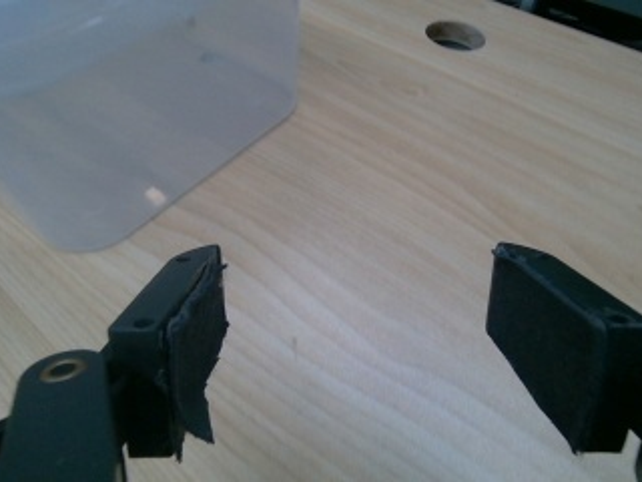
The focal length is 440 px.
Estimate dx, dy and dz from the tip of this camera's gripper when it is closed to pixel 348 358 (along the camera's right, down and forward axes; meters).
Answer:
(0.003, 0.043, 0.071)

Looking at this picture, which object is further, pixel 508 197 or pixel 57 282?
pixel 508 197

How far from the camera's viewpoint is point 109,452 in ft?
0.167

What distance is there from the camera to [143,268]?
205 millimetres

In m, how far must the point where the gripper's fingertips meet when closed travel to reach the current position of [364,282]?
0.096

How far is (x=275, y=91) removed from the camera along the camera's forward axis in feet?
0.832

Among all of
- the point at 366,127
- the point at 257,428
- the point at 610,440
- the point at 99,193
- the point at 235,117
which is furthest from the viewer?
the point at 366,127

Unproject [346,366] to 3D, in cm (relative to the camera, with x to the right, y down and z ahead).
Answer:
(1.0, 5.2, 18.2)

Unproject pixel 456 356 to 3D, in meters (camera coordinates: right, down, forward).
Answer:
(0.058, 0.050, 0.187)

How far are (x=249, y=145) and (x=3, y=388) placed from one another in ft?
0.544

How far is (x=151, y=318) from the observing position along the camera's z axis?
0.070 meters

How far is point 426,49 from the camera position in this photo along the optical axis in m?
0.340

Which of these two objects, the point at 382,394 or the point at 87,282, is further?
the point at 87,282

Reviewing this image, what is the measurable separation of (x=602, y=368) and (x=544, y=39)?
37.7 cm

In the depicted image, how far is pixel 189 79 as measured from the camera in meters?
0.199

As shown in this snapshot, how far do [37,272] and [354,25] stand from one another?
0.295 meters

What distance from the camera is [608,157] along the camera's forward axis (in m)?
0.272

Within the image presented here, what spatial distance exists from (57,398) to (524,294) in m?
0.081

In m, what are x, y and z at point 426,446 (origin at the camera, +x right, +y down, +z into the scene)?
(0.040, 0.078, 0.164)

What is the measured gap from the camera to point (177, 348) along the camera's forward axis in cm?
7.0

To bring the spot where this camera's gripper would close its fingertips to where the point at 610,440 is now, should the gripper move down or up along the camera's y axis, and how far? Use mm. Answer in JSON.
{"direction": "down", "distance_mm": 26}

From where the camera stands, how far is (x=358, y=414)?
170mm

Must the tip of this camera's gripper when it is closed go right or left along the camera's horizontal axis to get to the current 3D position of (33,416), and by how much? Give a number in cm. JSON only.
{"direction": "left", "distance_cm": 4.6}

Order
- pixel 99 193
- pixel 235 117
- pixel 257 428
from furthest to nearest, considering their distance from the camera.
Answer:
1. pixel 235 117
2. pixel 99 193
3. pixel 257 428

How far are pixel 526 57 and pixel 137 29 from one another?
29.7cm

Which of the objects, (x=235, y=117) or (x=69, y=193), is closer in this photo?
(x=69, y=193)

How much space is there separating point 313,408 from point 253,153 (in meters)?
0.149
